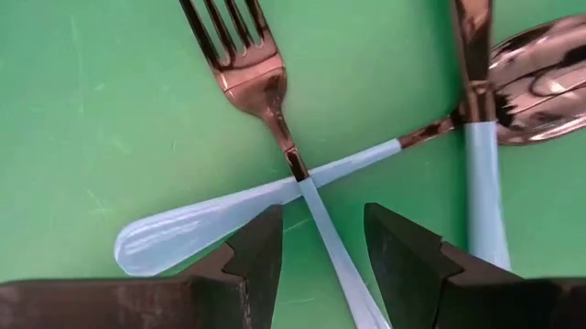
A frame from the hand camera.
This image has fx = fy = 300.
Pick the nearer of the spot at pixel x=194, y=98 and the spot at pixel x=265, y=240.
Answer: the spot at pixel x=265, y=240
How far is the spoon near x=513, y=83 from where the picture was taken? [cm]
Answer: 10.4 centimetres
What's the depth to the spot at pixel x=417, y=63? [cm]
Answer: 11.3 centimetres
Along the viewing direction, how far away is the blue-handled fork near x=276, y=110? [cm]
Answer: 10.8 centimetres
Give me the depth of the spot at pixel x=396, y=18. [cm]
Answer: 11.3 centimetres
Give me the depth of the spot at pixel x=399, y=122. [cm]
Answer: 11.3 centimetres
